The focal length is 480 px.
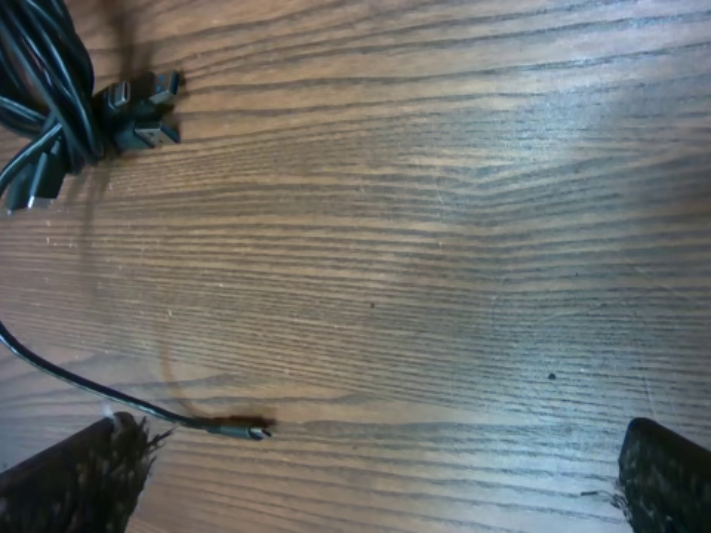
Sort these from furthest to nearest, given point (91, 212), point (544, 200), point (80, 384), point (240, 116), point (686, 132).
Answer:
point (80, 384) > point (91, 212) > point (240, 116) > point (544, 200) > point (686, 132)

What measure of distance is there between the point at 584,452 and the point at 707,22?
0.136 meters

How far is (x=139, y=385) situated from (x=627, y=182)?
0.269 m

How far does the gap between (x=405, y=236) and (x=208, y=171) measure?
0.095m

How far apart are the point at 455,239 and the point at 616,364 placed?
6.6 cm

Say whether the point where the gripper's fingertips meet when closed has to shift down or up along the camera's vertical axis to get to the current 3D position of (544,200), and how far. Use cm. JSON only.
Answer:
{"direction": "up", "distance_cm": 5.5}

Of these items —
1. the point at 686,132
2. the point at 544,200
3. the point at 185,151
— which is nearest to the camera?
the point at 686,132

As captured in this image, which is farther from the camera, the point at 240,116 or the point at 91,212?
the point at 91,212

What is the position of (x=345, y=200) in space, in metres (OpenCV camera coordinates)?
(-0.003, -0.025, 0.182)

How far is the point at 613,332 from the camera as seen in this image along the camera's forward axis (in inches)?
5.74

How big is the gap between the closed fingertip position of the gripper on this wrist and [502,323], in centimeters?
8.4

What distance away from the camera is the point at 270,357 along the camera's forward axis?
0.225 metres

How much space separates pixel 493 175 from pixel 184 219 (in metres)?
0.146

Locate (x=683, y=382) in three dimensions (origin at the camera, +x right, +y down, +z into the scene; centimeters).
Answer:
(10.1, 3.6, 14.0)

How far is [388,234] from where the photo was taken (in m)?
0.177

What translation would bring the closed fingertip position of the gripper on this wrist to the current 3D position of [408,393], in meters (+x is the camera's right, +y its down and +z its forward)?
(0.015, 0.016, 0.097)

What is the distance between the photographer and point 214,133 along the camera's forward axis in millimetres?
206

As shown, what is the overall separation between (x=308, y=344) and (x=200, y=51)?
0.129 metres

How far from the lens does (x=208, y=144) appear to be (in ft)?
0.685

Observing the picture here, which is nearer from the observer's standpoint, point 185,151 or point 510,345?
point 510,345

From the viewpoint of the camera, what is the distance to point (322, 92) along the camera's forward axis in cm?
17.5

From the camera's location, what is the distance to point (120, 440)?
0.088 m

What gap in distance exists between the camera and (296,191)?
192 mm

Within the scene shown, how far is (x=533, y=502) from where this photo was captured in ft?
0.580

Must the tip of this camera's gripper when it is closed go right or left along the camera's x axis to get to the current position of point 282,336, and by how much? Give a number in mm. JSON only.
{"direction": "left", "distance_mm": 39}

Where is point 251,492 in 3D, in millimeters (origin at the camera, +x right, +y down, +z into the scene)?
(-55, 121, 261)

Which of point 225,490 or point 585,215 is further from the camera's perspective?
point 225,490
